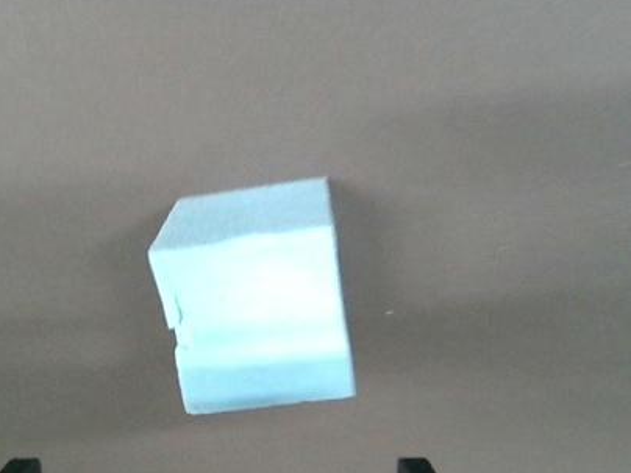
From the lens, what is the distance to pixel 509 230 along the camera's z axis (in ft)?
0.818

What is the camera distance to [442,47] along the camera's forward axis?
0.222 meters

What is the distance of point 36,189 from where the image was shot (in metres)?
0.228

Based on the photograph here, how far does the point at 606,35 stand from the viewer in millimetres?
226

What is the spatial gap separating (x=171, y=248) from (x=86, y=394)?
12.0cm

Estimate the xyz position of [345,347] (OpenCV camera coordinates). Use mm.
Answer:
(9, 36, 196)

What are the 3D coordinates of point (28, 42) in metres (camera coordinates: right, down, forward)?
(-0.103, -0.070, 0.209)

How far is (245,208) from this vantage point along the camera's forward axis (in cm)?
21.1

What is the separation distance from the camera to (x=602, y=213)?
249mm

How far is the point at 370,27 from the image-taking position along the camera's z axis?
0.218 m

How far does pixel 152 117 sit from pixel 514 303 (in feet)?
0.542

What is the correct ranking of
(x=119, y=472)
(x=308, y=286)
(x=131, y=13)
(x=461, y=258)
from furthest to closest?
(x=119, y=472), (x=461, y=258), (x=131, y=13), (x=308, y=286)

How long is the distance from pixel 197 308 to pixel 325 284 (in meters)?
0.041

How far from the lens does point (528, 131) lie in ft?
0.774

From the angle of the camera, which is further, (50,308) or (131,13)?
(50,308)

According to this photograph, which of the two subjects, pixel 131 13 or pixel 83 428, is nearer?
pixel 131 13

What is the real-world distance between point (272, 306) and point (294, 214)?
0.031 metres

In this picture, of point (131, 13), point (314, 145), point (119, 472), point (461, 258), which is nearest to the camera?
point (131, 13)

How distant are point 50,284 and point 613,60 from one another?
0.758 ft

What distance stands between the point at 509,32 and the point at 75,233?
0.179m

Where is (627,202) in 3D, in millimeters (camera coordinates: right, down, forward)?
(120, -13, 249)

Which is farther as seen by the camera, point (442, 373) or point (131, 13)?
point (442, 373)

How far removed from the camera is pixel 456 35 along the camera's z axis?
221 millimetres
